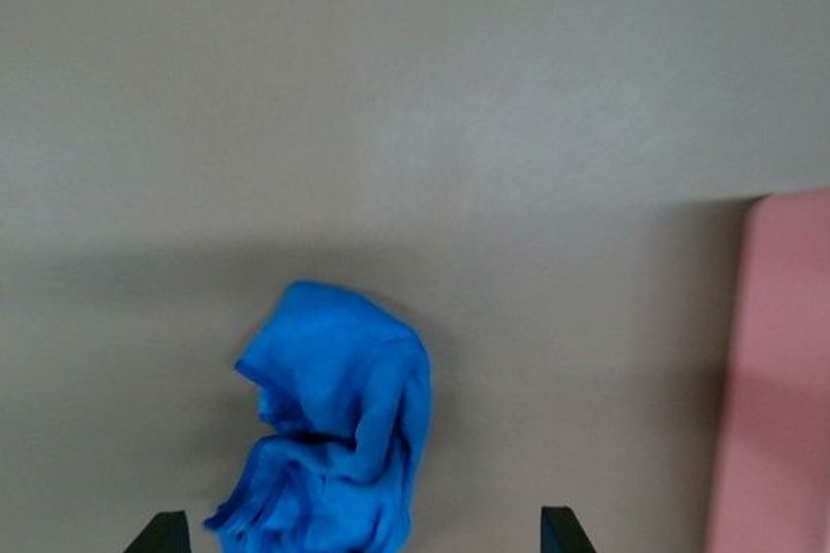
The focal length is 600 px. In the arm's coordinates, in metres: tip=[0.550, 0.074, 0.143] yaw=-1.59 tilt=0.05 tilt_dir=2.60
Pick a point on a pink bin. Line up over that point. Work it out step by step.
Pink bin: pixel (798, 546)
Going straight down, the gripper lands at: (384, 403)
Offset right in the picture ≈ 0.174 m
Offset up in the picture ≈ -0.060 m
Picture right, in the arm's axes = (cos(yaw), sin(yaw)) = (cos(-1.59), sin(-1.59)) = (-0.019, -1.000)
Picture up, in the arm's axes = (-sin(yaw), cos(yaw)) = (1.000, -0.019)
Move = offset right × picture right + offset up × picture up = 0.174 × (-0.019, -1.000) + (-0.060) × (1.000, -0.019) = (-0.063, -0.173) m
Target = tip + move = (0.550, 0.074) + (-0.063, -0.173) = (0.487, -0.099) m
Length of the move = √((-0.063)² + (-0.173)²) = 0.184 m
Lined up before moving (within 0.02 m)? 0.184 ≥ 0.02, so no
